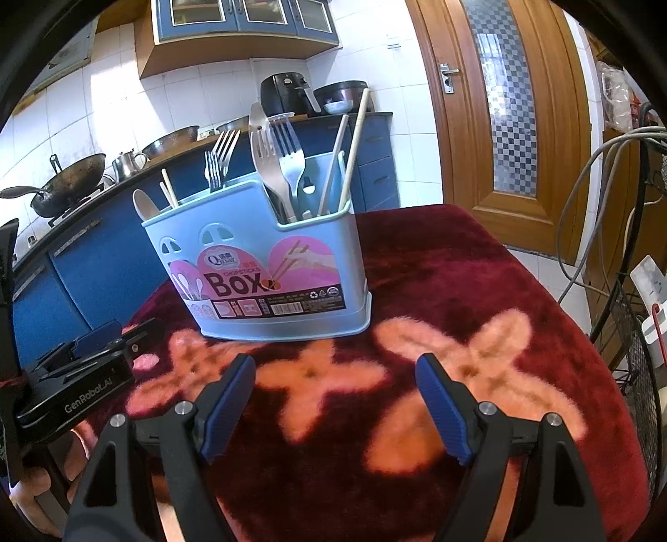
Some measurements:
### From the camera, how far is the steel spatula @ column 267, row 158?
Approx. 18.4 cm

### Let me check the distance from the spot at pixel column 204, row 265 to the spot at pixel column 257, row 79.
Approx. 149.8 cm

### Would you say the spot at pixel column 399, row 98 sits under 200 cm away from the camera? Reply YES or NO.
YES

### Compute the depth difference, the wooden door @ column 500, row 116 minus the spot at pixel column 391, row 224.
Approx. 46.6 cm

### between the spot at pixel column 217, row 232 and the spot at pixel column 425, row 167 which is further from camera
The spot at pixel column 425, row 167

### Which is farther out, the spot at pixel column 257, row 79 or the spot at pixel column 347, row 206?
The spot at pixel column 257, row 79

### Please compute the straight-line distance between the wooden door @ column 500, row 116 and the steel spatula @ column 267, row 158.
Approx. 135.2 cm

